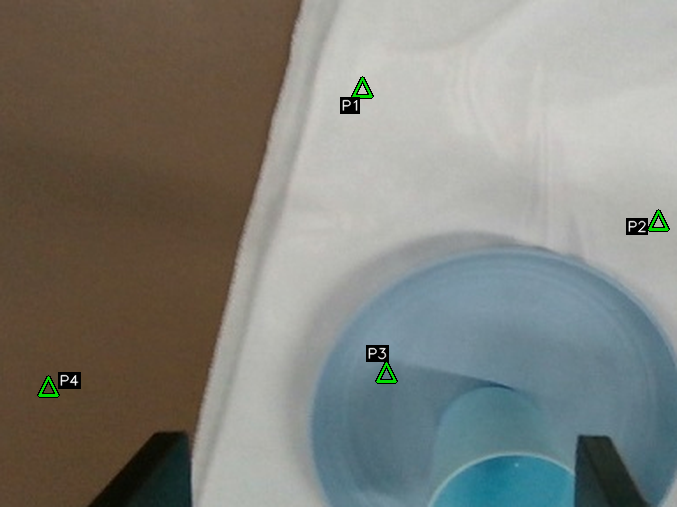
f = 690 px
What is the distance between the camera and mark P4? About 39.9 cm.
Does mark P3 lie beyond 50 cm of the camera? Nope.
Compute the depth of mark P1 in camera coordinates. About 33.8 cm.
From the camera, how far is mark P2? About 33.9 cm.
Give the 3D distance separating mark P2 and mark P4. About 34.1 cm.
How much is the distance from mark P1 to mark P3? About 15.0 cm.
